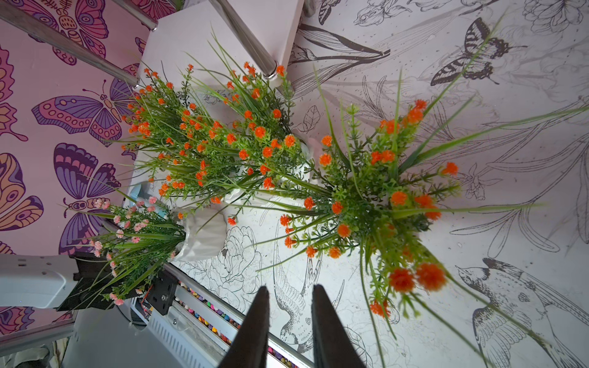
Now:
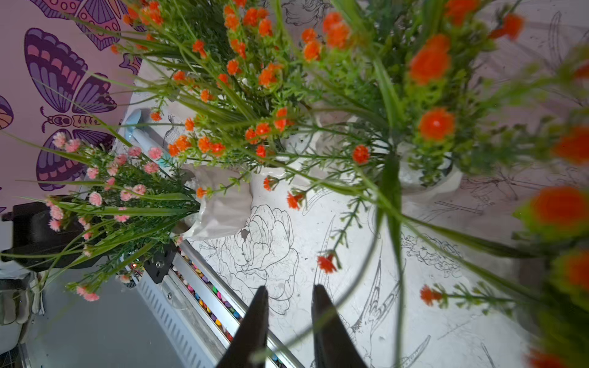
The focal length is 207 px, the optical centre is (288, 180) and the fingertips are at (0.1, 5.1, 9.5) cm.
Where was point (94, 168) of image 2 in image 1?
[118, 216]
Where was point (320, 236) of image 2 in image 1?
[272, 236]
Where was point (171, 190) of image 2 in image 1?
[165, 223]
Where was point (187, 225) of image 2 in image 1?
[179, 250]
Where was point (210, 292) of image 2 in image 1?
[206, 307]
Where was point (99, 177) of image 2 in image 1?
[121, 221]
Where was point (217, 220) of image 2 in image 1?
[199, 241]
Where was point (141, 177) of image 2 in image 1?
[145, 217]
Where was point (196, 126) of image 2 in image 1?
[172, 178]
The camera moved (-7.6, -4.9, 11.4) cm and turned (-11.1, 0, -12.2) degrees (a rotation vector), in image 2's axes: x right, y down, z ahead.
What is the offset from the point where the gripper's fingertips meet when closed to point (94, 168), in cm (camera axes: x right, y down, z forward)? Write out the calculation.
Same point in image 1: (118, 216)
Lens distortion: small, but non-square pixels can throw off triangulation
Depth by eye ≈ 15.9 cm
Right of the camera = (x - centre x) * depth / focal length = (94 - 288) * 15.9 / 207 = -14.9 cm
Down from the camera = (y - centre y) * depth / focal length = (168 - 180) * 15.9 / 207 = -0.9 cm
From the fingertips = (right, down, depth) - fingertips = (-14.9, -0.9, 15.9) - (0.1, 5.1, 9.5) = (-15.0, -6.0, 6.4) cm
Between the fingers? no
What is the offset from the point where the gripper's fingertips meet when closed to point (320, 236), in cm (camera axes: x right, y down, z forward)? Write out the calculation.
Same point in image 1: (272, 236)
Lens distortion: small
Corrected for the turn = (272, 236) rotated by (11.1, 0, 12.2) degrees = (266, 190)
Parallax in x = 266 - 320 = -54 px
Pixels from centre = 266 - 288 = -22 px
Depth = (focal length * move right - pixels from centre * move ahead) / parallax = (207 * (-7.6) - (-22) * 11.4) / (-54) = (-1573.2 - (-250.8)) / (-54) = -1322.4 / (-54) = 24.5 cm
Right of the camera ≈ 3.7 cm
Down from the camera ≈ 6.1 cm
From the fingertips = (right, down, depth) - fingertips = (3.7, 6.1, 24.5) - (0.1, 5.1, 9.5) = (3.6, 1.0, 15.0) cm
Between the fingers? no
